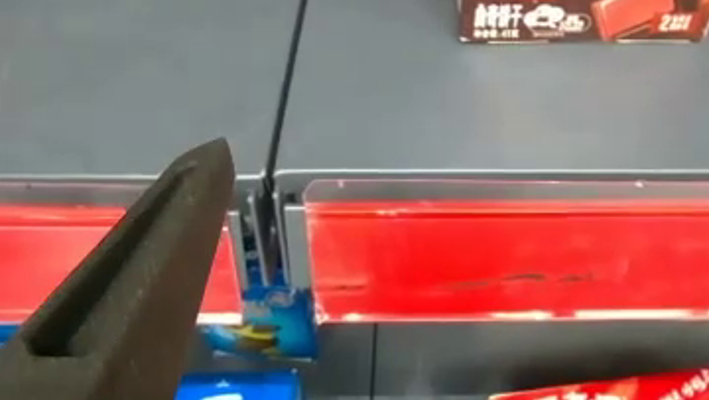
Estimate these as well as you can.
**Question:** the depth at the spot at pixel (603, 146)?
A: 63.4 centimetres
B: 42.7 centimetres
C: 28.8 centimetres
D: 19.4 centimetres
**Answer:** D

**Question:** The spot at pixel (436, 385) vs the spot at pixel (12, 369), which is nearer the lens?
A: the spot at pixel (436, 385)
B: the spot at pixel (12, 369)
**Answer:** B

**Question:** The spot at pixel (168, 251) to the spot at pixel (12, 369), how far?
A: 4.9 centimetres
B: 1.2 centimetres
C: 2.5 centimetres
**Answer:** C

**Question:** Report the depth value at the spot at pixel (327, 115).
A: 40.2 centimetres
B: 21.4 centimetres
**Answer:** B

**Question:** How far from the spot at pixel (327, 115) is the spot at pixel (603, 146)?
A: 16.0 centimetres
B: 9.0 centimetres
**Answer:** B

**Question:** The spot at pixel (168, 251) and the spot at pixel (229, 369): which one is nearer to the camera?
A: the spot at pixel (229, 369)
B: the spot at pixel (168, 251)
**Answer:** B

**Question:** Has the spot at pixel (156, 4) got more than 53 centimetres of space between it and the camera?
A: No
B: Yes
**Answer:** A

